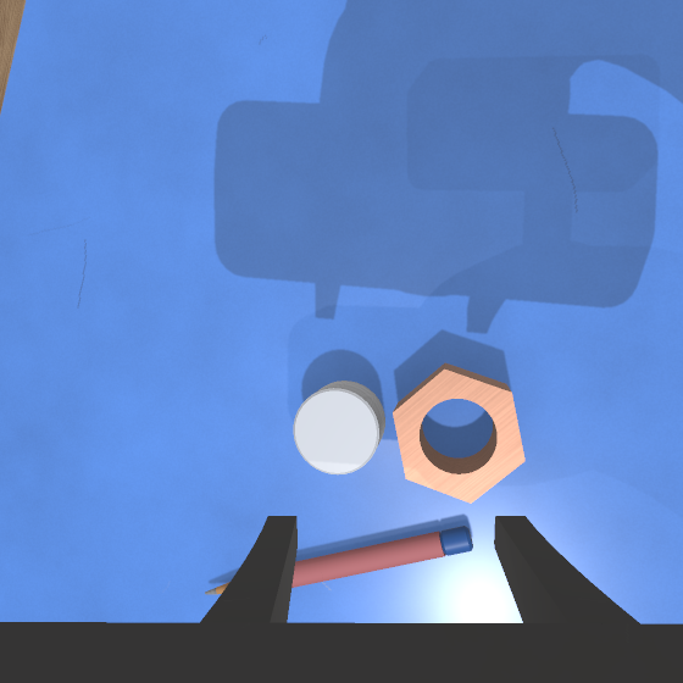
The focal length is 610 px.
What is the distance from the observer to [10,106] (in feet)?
0.78

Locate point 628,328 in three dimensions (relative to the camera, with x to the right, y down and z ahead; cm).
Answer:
(9.6, -0.4, 20.5)

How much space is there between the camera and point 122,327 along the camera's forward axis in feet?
0.78

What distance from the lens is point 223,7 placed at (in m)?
0.22

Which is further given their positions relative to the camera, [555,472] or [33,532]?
[33,532]

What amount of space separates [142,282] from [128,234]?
19 mm

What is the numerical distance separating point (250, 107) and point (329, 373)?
0.10 metres

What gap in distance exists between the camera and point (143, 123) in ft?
0.75

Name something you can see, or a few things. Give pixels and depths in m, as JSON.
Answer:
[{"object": "pen", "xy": [378, 556], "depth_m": 0.216}, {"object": "cylinder", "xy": [339, 427], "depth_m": 0.203}, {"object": "nut", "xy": [462, 470], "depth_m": 0.202}]

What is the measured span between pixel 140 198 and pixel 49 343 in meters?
0.07

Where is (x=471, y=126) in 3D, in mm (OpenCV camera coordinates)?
(44, -74, 209)

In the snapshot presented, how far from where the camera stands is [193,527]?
0.24 metres

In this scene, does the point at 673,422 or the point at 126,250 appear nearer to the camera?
the point at 673,422

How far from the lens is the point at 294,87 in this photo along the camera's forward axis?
219mm

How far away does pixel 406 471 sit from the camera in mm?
200

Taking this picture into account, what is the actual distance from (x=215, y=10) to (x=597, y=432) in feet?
0.66

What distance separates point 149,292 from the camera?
9.21 inches

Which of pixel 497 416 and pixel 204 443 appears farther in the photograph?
pixel 204 443
